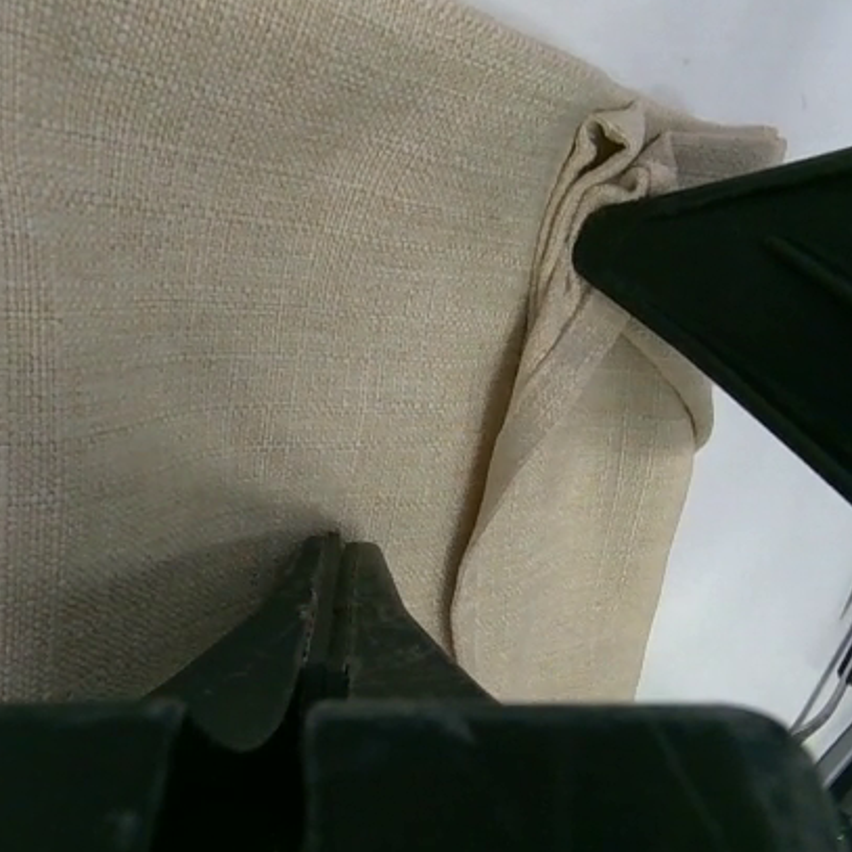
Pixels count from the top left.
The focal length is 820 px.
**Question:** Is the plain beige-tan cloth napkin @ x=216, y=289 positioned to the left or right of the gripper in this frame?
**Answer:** I'd say left.

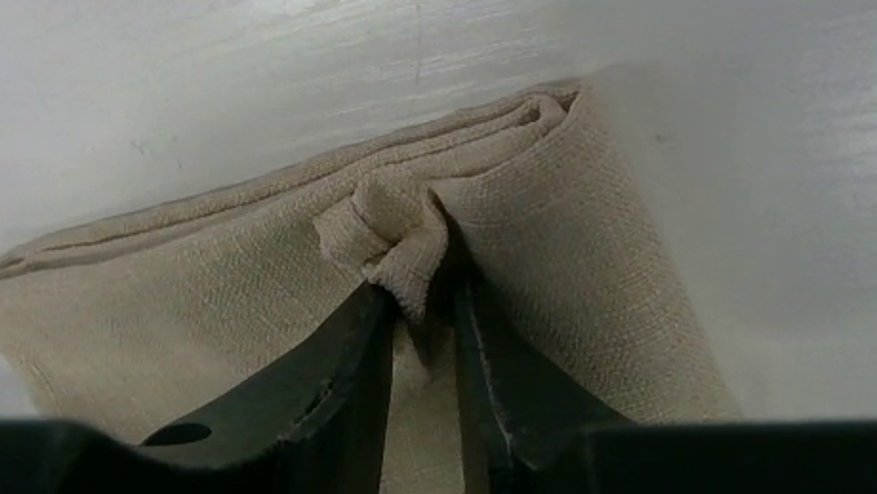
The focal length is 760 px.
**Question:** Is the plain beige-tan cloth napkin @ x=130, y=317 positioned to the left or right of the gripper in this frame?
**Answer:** I'd say left.

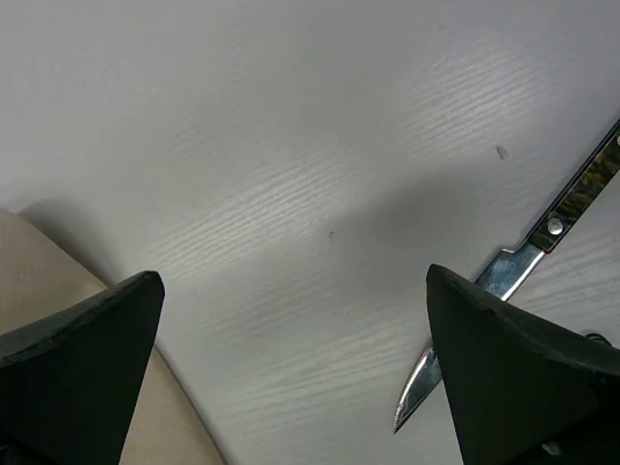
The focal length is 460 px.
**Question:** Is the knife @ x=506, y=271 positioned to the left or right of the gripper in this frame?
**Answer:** I'd say right.

